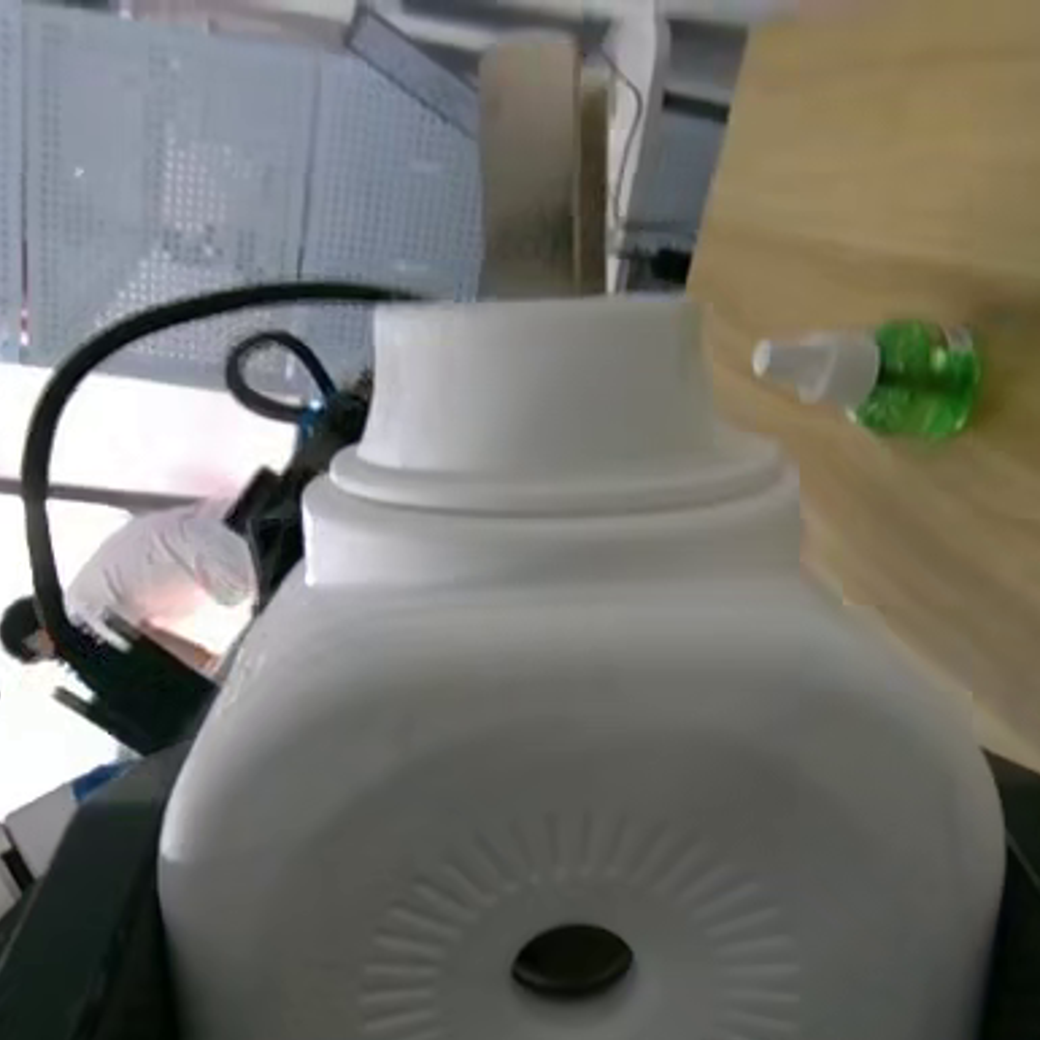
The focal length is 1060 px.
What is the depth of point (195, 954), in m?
0.068
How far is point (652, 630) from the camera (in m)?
0.063
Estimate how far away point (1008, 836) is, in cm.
7.1
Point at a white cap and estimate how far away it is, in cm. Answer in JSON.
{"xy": [827, 366], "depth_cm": 37.5}
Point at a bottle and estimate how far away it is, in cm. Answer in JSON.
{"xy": [906, 379], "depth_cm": 37.1}
